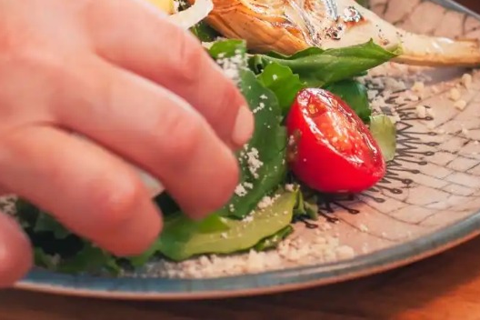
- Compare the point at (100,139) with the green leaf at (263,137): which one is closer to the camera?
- When the point at (100,139) and the green leaf at (263,137) are compared by distance to the camera, the closer is the point at (100,139).
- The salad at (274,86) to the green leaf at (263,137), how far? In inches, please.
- The distance of the salad at (274,86) from the green leaf at (263,137) is about 0.9 inches.
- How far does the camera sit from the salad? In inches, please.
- The distance between the lens and the salad is 15.9 inches.
